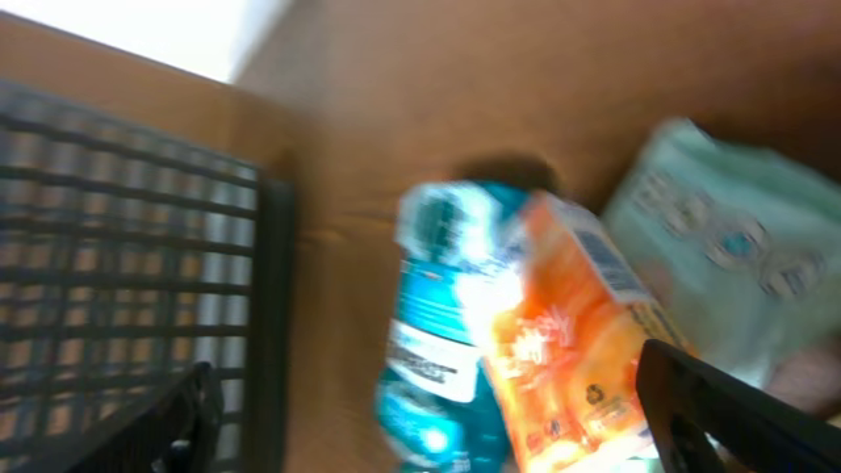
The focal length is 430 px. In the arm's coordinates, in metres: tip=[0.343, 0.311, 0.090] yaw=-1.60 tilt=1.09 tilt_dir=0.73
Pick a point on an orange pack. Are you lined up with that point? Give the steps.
Orange pack: at (561, 347)
Where the gripper would land if lowered straight down: (565, 382)
Offset right in the picture ≈ 0.000 m
Offset up in the picture ≈ 0.010 m
Picture right, in the arm's axes = (cos(yaw), sin(yaw)) = (cos(-1.60), sin(-1.60)) = (-0.029, -1.000)
Picture up, in the arm's axes = (-sin(yaw), cos(yaw)) = (1.000, -0.029)
Move = offset right × picture right + offset up × picture up = 0.000 × (-0.029, -1.000) + 0.010 × (1.000, -0.029) = (0.010, 0.000) m
Target = tip + move = (0.343, 0.311) + (0.010, 0.000) = (0.353, 0.311) m
Distance to move = √(0.010² + 0.000²) = 0.010 m
Lined up (within 0.02 m)? 0.010 < 0.02, so yes
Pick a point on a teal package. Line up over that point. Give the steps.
Teal package: at (723, 216)
Where the gripper would land if lowered straight down: (565, 382)
Offset right in the picture ≈ 0.043 m
Offset up in the picture ≈ 0.045 m
Picture right, in the arm's axes = (cos(yaw), sin(yaw)) = (cos(-1.60), sin(-1.60)) = (-0.029, -1.000)
Picture up, in the arm's axes = (-sin(yaw), cos(yaw)) = (1.000, -0.029)
Move = offset right × picture right + offset up × picture up = 0.043 × (-0.029, -1.000) + 0.045 × (1.000, -0.029) = (0.044, -0.044) m
Target = tip + move = (0.343, 0.311) + (0.044, -0.044) = (0.387, 0.267) m
Distance to move = √(0.044² + (-0.044)²) = 0.062 m
Lined up before the move (within 0.02 m)? 0.062 ≥ 0.02, so no
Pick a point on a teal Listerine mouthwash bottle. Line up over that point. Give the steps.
Teal Listerine mouthwash bottle: at (439, 415)
Where the gripper would land if lowered straight down: (565, 382)
Offset right in the picture ≈ -0.069 m
Offset up in the picture ≈ -0.017 m
Picture right, in the arm's axes = (cos(yaw), sin(yaw)) = (cos(-1.60), sin(-1.60)) = (-0.029, -1.000)
Picture up, in the arm's axes = (-sin(yaw), cos(yaw)) = (1.000, -0.029)
Move = offset right × picture right + offset up × picture up = -0.069 × (-0.029, -1.000) + (-0.017) × (1.000, -0.029) = (-0.015, 0.069) m
Target = tip + move = (0.343, 0.311) + (-0.015, 0.069) = (0.328, 0.380) m
Distance to move = √((-0.015)² + 0.069²) = 0.071 m
Lined up before the move (within 0.02 m)? 0.071 ≥ 0.02, so no
